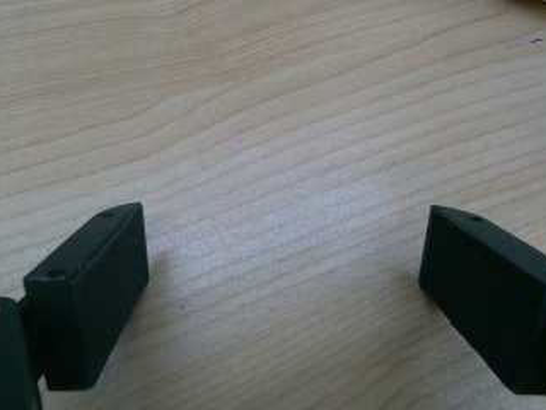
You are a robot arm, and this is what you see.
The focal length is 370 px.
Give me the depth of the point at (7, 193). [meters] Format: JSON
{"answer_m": 0.114}
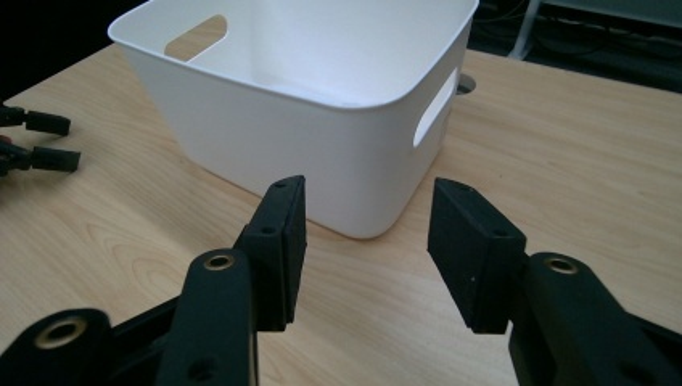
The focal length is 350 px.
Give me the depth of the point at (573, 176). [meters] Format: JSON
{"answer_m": 0.328}
